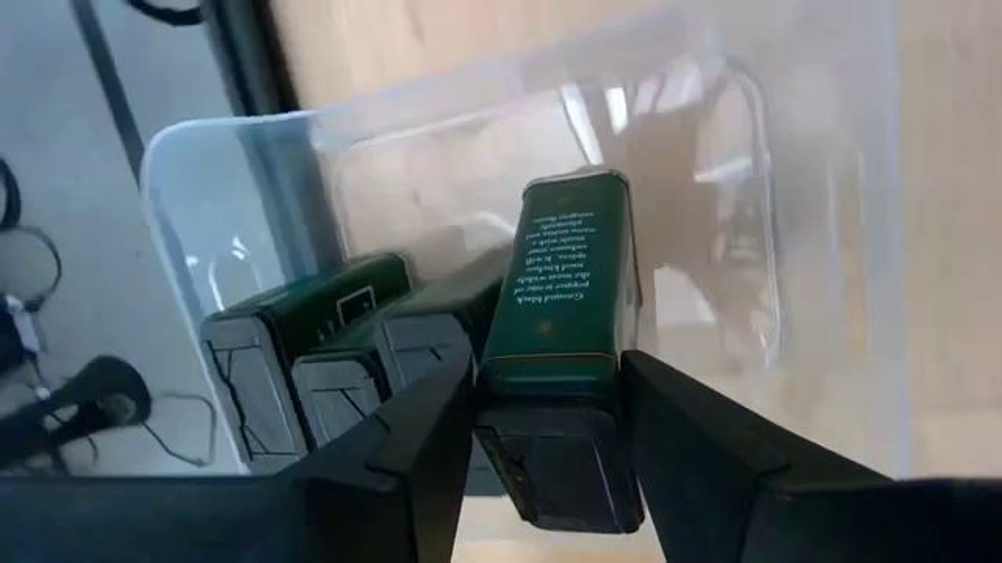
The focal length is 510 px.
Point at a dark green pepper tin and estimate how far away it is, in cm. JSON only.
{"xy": [559, 297], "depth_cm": 10.9}
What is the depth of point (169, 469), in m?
1.65
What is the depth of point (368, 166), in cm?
21.7
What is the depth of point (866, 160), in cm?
16.5
